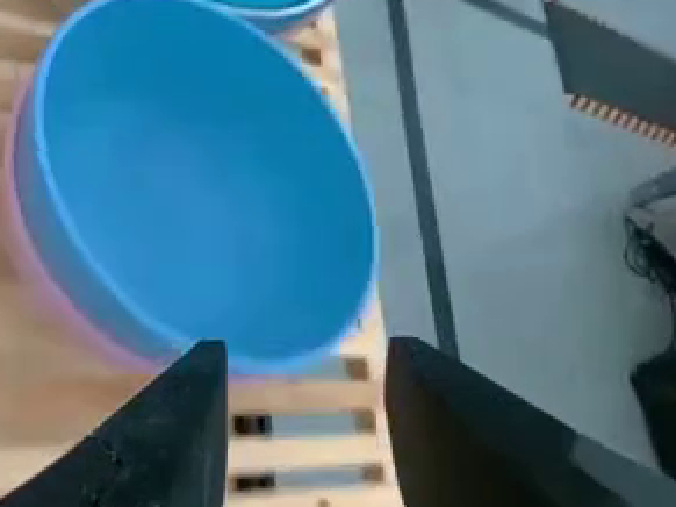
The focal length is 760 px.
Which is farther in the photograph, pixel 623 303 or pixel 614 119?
pixel 614 119

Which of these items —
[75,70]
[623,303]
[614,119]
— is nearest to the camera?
[75,70]

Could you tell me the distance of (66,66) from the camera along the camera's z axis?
246 millimetres

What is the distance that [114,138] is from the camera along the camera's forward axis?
0.288 m

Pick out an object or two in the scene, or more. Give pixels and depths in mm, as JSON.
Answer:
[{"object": "blue bowl", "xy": [191, 198], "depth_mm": 309}]

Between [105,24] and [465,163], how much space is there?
2.030 meters

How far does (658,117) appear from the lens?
3.048 metres

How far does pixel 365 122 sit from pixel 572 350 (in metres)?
0.889

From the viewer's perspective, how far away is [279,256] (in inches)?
12.05

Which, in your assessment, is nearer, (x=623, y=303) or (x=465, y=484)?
(x=465, y=484)

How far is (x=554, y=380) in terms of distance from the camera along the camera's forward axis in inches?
85.07

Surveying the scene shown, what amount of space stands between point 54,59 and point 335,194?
0.412ft

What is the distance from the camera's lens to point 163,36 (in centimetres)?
28.0

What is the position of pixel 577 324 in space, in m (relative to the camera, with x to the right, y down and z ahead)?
(0.685, 0.205, 2.305)

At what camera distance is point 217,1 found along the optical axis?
0.982 feet

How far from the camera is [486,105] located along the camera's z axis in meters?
2.390

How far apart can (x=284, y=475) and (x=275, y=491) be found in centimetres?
1.1

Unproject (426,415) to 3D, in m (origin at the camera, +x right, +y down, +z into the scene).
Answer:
(0.010, 0.019, 0.090)
